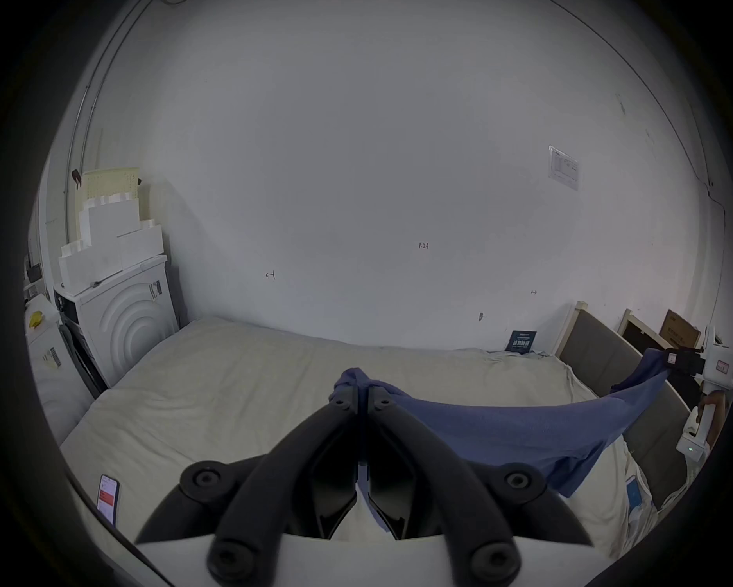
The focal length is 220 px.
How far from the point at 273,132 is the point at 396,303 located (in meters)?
0.90

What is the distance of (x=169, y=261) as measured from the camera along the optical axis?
36.44 inches

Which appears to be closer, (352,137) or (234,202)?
(352,137)

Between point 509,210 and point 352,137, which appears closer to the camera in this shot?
point 352,137

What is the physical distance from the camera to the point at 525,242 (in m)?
0.81

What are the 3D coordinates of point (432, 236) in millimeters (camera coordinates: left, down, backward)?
(-264, -224, -836)

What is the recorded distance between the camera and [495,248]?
2.732 ft

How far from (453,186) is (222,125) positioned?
1.06 meters

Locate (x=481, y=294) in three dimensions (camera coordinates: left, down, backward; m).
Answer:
(-0.517, 0.005, -0.911)

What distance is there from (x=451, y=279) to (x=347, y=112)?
2.634 feet

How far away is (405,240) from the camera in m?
0.85

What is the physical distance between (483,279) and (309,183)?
2.735 feet

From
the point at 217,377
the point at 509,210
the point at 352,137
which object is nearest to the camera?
the point at 217,377

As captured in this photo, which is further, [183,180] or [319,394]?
[183,180]

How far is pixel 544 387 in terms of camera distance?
0.69 metres

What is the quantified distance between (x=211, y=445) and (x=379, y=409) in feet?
2.08

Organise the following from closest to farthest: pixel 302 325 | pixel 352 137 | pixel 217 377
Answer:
pixel 217 377, pixel 352 137, pixel 302 325

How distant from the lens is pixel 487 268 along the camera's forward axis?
86.7cm

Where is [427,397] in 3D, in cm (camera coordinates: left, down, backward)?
(-21.2, 36.0, -69.8)

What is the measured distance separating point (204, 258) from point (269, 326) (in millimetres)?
498

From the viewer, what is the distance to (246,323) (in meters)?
1.01

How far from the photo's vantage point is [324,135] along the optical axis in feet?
2.32

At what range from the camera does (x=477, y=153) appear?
0.69 metres
